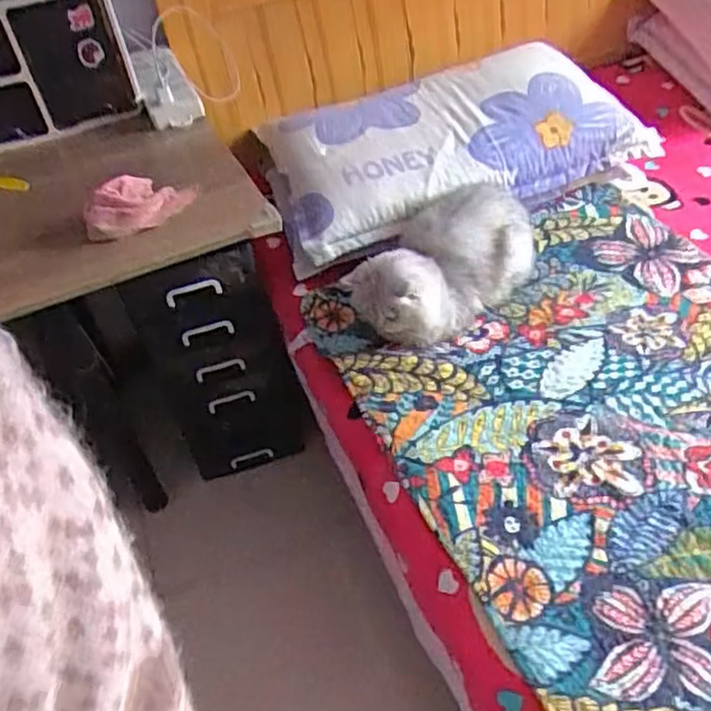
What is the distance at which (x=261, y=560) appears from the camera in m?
1.473

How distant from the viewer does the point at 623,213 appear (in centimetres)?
134.5

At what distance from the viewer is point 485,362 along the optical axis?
43.65 inches

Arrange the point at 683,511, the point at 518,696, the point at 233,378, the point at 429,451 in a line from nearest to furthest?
the point at 518,696
the point at 683,511
the point at 429,451
the point at 233,378

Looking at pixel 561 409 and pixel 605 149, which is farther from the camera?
pixel 605 149

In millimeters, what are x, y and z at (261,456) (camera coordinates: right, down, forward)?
(-216, 231, 1572)

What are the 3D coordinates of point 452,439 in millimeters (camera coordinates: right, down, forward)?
(143, 124, 1015)

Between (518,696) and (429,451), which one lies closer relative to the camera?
(518,696)

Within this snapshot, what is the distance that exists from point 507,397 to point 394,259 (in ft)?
0.908

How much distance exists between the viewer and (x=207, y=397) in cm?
144.7

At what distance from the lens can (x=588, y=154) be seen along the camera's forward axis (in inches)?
53.25

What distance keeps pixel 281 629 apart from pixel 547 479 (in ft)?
2.337

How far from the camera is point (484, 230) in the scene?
113.0cm

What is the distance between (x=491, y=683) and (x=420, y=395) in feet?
1.401

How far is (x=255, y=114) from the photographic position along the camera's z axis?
4.563 ft

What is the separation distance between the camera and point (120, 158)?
3.970 ft

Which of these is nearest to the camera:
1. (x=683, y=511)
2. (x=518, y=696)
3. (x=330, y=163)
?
(x=518, y=696)

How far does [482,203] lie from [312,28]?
19.47 inches

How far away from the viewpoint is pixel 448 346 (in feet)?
3.739

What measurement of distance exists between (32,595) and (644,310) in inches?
45.51

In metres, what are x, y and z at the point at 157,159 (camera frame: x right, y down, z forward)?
(-0.345, -0.340, 1.194)

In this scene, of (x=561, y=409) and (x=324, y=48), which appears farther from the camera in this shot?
(x=324, y=48)

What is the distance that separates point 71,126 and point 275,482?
0.844 meters
